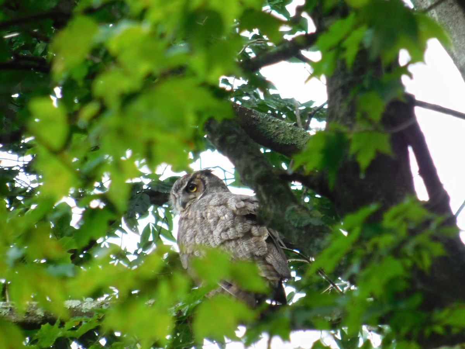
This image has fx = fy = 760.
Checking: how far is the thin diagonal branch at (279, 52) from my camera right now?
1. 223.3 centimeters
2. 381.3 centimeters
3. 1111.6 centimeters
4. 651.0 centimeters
1
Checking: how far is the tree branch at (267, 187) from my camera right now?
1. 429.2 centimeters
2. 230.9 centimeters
2
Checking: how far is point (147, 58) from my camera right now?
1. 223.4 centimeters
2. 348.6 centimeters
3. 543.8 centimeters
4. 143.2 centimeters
4
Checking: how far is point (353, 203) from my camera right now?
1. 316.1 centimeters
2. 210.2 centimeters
2
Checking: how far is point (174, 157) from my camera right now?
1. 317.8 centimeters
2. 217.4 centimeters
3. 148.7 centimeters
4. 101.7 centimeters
3
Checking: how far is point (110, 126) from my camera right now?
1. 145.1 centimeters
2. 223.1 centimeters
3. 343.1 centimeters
1
